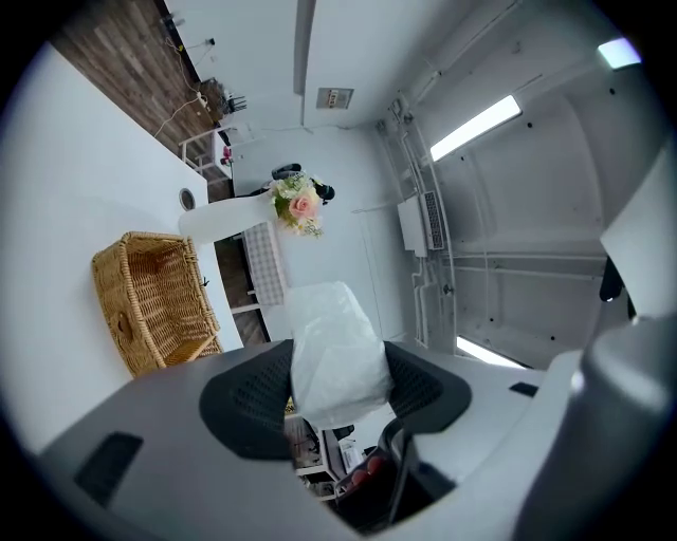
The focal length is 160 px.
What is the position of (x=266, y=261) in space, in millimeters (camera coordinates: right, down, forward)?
(-694, -43, 1446)

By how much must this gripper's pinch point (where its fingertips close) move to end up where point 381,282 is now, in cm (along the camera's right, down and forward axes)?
(78.9, 26.0, 281.0)

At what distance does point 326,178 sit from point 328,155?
45.0 cm

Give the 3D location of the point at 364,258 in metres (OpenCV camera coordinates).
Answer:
(0.457, -0.137, 2.813)

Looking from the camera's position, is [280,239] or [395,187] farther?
[395,187]

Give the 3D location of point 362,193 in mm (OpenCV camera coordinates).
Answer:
(423, -1300, 2711)

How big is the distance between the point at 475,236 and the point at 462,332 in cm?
192.5

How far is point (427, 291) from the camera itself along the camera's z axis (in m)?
2.733

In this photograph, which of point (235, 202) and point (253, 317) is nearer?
point (235, 202)

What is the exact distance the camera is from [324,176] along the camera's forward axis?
2540mm

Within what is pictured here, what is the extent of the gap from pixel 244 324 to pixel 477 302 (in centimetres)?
368.1

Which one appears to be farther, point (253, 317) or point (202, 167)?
point (253, 317)

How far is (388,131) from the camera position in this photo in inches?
97.52

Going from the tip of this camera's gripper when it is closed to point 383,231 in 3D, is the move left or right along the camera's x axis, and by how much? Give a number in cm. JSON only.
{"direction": "right", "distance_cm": 81.9}

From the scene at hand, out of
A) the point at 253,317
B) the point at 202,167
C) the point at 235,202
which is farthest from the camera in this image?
the point at 253,317

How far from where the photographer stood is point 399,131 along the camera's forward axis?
7.229ft

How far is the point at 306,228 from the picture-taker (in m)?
0.317

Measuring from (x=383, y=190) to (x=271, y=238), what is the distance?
229.2cm

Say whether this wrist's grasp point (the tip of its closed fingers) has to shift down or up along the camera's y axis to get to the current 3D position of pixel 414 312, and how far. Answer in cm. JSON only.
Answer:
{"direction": "down", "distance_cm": 93.1}

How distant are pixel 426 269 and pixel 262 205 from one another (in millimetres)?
2675

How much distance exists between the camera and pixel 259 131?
7.076 feet

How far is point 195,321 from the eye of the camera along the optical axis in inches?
8.36

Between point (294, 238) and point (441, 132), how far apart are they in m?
2.832

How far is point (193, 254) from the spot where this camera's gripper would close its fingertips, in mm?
284

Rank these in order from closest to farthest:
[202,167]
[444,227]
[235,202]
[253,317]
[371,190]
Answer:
[235,202] → [202,167] → [444,227] → [253,317] → [371,190]

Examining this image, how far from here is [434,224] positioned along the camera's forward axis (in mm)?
2087

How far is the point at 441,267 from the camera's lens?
8.198ft
